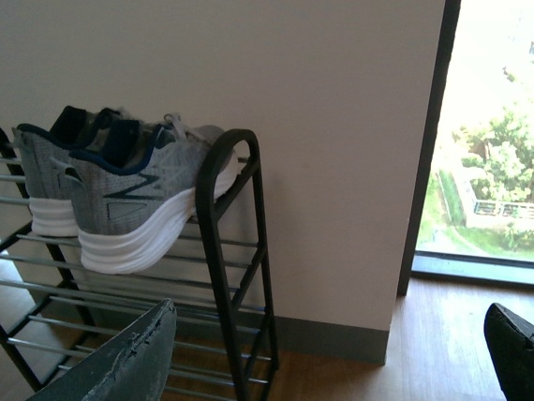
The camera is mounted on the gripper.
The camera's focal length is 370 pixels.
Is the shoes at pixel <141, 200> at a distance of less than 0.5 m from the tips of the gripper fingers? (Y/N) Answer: Y.
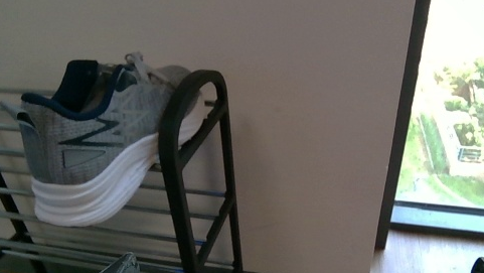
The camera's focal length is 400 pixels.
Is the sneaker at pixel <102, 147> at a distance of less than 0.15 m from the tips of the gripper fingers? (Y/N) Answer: N.
